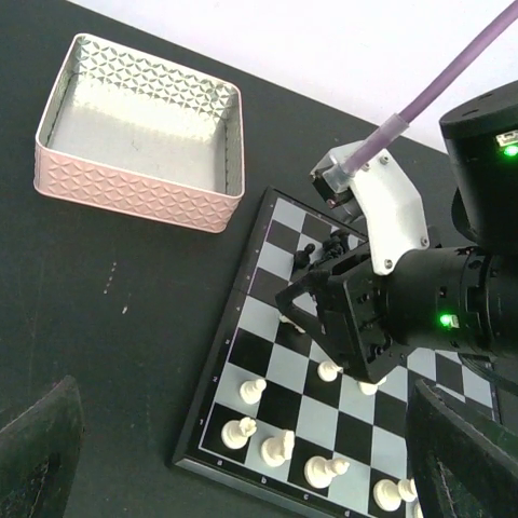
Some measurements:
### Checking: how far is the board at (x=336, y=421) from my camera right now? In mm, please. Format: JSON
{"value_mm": 317}

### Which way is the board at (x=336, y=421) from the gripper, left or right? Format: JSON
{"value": "right"}

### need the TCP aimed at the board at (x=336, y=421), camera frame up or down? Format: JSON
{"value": "down"}

